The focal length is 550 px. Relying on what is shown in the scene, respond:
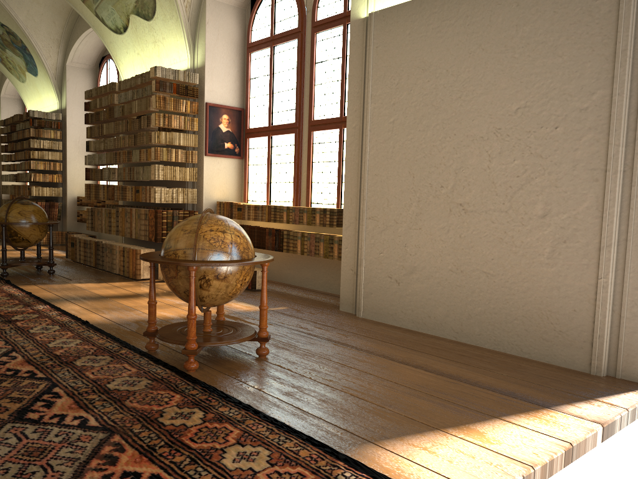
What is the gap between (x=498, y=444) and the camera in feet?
11.9

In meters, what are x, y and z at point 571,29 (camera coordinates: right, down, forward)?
(2.40, -2.11, 5.27)

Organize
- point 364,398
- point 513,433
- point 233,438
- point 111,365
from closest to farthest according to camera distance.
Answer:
point 233,438 < point 513,433 < point 364,398 < point 111,365

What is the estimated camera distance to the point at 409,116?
673 cm

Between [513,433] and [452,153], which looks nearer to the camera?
[513,433]

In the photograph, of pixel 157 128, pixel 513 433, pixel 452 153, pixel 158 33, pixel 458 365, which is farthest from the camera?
pixel 158 33

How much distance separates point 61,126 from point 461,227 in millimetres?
13867

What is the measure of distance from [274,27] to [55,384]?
791cm

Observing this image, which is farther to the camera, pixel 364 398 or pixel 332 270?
pixel 332 270

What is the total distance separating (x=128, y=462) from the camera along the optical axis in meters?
3.15

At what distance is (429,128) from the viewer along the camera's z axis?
6517 millimetres

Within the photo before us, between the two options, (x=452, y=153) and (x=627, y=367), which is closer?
(x=627, y=367)

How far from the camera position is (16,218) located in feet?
32.5

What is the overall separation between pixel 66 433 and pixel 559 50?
533 cm

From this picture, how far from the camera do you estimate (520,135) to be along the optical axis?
18.6 ft

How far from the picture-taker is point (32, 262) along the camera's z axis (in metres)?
10.2

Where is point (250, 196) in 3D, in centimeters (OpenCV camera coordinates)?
(-137, -107, 1098)

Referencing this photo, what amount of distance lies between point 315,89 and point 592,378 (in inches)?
252

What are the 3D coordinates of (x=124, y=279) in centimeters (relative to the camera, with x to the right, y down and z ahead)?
(-356, 52, 1013)

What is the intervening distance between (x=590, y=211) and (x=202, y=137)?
737 centimetres

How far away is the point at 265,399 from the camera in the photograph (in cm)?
428

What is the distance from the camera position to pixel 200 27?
1044cm

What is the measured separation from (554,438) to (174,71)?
28.8ft
